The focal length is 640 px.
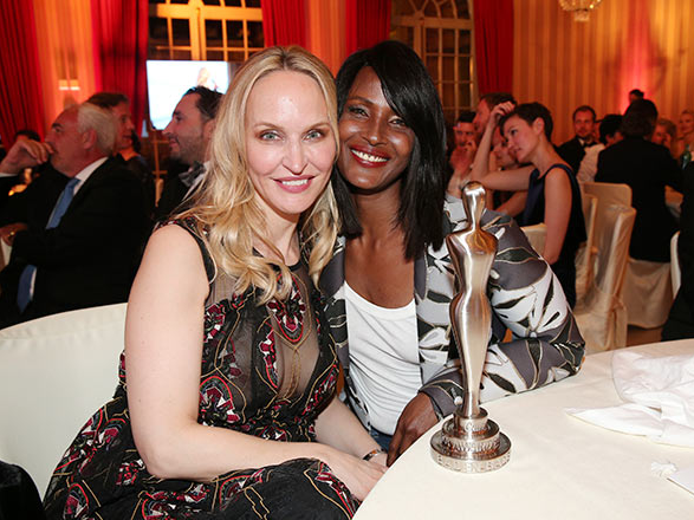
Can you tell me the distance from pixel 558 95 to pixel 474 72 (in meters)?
1.55

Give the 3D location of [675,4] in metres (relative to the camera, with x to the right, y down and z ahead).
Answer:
(5.62, -4.38, 11.14)

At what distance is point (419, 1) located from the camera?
997cm

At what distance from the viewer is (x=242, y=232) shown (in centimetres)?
146

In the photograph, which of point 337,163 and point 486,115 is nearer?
point 337,163

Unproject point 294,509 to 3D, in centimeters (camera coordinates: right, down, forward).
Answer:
(-9, 41, 105)

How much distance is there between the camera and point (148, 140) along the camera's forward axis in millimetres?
8504

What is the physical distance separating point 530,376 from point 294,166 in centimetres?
68

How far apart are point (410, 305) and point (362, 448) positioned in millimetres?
385

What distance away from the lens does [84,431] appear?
1372 millimetres

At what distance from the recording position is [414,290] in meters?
1.70

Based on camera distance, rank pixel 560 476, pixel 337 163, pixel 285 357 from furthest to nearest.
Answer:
pixel 337 163 → pixel 285 357 → pixel 560 476

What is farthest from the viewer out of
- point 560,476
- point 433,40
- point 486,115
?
point 433,40

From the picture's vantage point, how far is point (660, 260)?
198 inches

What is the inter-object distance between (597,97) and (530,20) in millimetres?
1788

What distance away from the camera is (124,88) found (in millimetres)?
8132

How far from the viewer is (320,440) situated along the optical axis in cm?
168

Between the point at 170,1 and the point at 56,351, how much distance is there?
808 centimetres

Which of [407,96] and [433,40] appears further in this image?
[433,40]

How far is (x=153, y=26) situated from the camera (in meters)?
8.44

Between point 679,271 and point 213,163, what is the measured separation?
175cm

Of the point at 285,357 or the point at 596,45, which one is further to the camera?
the point at 596,45

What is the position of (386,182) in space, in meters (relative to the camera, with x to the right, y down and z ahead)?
(0.10, -0.20, 1.70)
